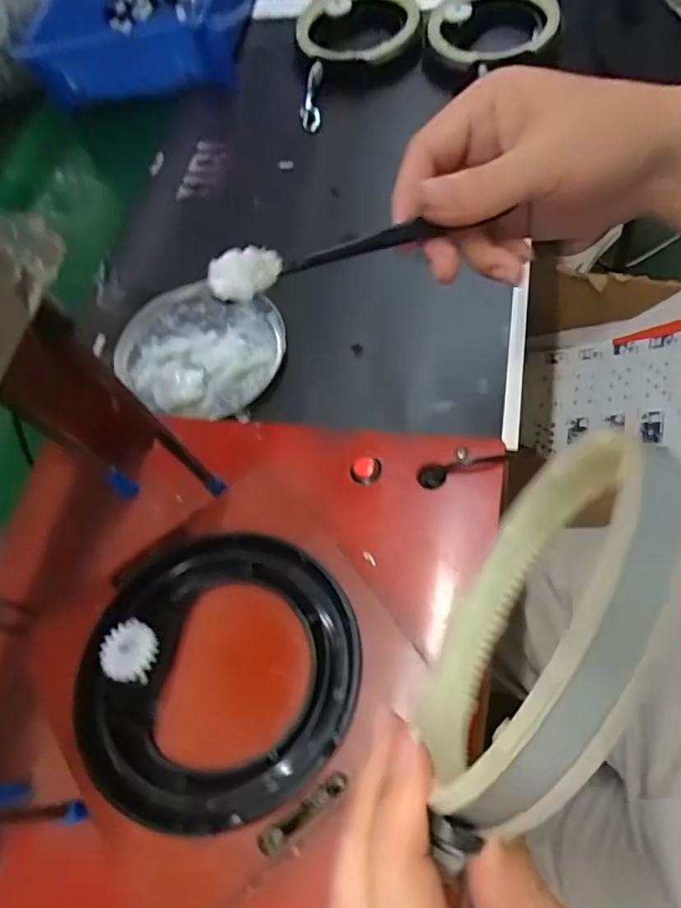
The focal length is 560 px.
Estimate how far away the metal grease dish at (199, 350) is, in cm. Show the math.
Endpoints: (113, 350), (286, 350)
Actual size ~ 13.4 cm
Size in pixels = 286 - 113 = 173 px
Depth = focal length * actual size / size in pixels = 560 * 13.4 / 173 = 43.4 cm
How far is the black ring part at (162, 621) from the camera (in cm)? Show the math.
Endpoints: (216, 534), (216, 835)
Actual size ~ 14.2 cm
Size in pixels = 835 - 534 = 301 px
Depth = focal length * actual size / size in pixels = 560 * 14.2 / 301 = 26.4 cm
